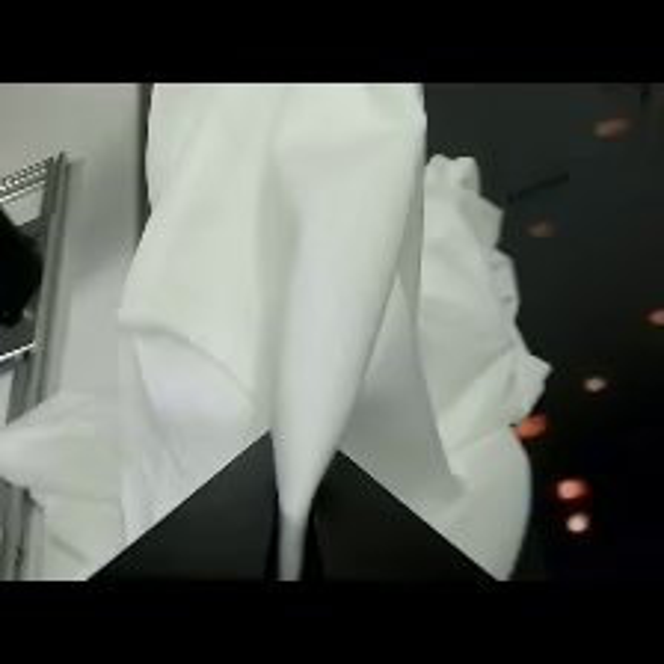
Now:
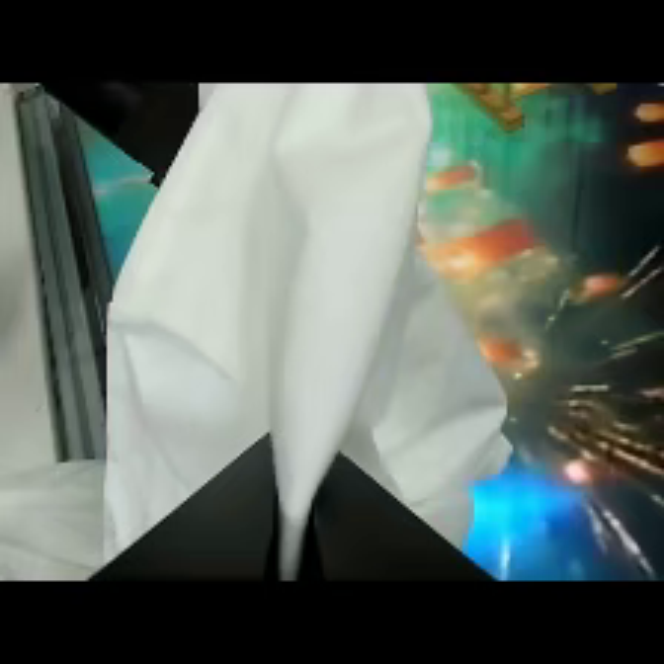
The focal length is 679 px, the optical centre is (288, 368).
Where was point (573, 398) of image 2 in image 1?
out of view
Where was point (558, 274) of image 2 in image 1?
out of view
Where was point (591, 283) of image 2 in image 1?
out of view
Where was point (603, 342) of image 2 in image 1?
out of view
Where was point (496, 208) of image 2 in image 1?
out of view
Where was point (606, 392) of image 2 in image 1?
out of view
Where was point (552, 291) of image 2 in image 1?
out of view
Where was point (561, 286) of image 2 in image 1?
out of view
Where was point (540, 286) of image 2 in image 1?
out of view
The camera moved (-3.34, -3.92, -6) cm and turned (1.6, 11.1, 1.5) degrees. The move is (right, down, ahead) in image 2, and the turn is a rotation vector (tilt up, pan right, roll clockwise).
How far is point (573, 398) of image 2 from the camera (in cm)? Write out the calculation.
In image 1: out of view, so can't triangulate
Depth ~ 48.2 cm
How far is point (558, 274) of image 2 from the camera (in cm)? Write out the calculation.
In image 1: out of view, so can't triangulate
Depth ~ 55.7 cm
